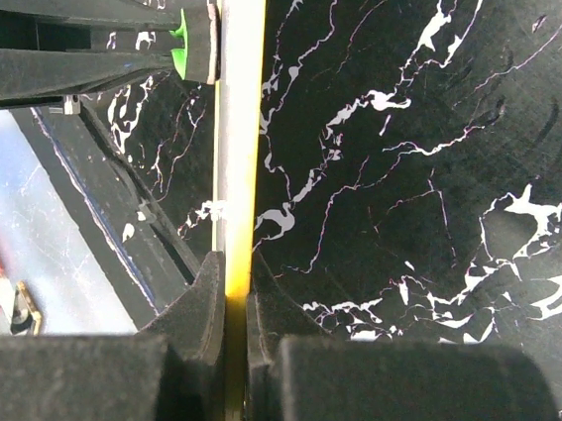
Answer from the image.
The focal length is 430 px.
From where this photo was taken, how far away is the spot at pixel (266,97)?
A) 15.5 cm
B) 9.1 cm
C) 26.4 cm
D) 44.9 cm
C) 26.4 cm
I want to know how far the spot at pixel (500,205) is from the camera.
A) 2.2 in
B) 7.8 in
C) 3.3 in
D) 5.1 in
B) 7.8 in
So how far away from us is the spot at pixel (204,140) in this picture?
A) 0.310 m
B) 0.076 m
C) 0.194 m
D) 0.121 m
A) 0.310 m
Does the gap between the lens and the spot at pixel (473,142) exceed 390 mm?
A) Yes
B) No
B) No
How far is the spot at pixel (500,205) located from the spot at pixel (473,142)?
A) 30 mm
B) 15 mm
A) 30 mm
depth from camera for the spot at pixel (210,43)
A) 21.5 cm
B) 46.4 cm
A) 21.5 cm
